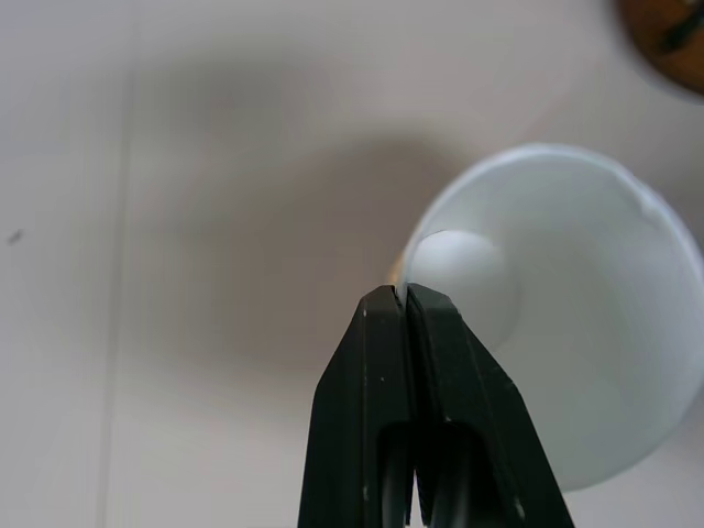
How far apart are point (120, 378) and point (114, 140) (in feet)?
0.39

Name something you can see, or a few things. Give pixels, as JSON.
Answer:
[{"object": "white cup", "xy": [572, 319]}]

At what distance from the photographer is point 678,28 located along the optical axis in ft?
0.59

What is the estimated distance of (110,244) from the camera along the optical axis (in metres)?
0.21

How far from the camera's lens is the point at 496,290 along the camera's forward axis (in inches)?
5.84

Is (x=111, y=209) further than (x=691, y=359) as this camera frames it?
Yes

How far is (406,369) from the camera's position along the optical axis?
0.07 m

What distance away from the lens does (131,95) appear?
0.21 m

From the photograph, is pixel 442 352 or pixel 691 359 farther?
pixel 691 359

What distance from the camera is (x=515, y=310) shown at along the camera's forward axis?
0.15 metres

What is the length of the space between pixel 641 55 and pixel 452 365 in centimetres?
19.9

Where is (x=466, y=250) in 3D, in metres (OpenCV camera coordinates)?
(0.039, -0.005, 0.147)

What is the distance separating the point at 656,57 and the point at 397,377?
200 millimetres

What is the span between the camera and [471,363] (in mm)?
66

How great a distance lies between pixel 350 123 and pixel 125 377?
0.16 meters

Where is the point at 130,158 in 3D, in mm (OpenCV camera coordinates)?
(-110, -53, 213)

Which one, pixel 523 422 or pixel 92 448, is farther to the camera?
pixel 92 448

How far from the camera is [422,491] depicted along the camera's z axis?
0.07 m
